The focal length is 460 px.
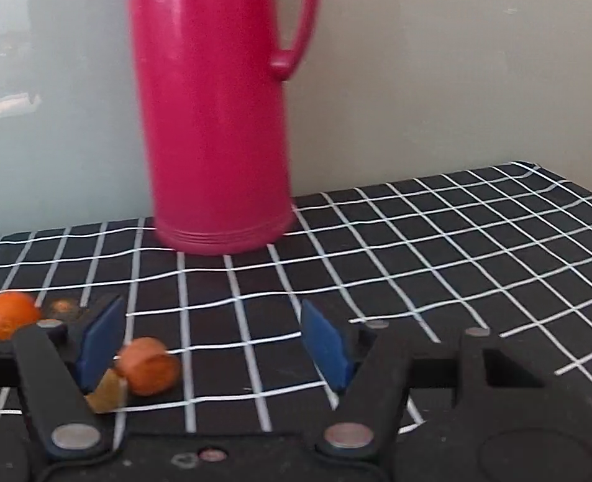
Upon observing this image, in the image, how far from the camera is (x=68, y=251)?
398 millimetres

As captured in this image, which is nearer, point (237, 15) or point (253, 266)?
point (237, 15)

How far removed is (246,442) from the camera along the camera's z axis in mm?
59

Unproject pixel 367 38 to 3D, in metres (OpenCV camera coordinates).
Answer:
(0.084, -0.217, 0.469)

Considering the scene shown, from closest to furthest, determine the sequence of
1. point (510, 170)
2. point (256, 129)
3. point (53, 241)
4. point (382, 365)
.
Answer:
1. point (382, 365)
2. point (256, 129)
3. point (53, 241)
4. point (510, 170)

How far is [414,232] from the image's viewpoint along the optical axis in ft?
1.365

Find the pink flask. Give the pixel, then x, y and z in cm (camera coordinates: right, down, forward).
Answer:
(216, 38), at (-5.7, -15.3, 32.4)

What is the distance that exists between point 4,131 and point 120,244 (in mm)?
190

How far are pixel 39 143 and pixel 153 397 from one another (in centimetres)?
33.0

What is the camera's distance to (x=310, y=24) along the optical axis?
335mm

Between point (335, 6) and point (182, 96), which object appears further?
point (335, 6)

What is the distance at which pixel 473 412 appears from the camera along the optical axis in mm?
66

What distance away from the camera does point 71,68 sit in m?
0.408

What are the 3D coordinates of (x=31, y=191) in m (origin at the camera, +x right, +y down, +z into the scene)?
(-0.290, -0.050, 0.450)

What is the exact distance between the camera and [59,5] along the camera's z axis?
377 millimetres

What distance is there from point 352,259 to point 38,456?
34.0 centimetres

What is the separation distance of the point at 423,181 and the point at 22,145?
455 millimetres

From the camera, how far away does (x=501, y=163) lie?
0.578m
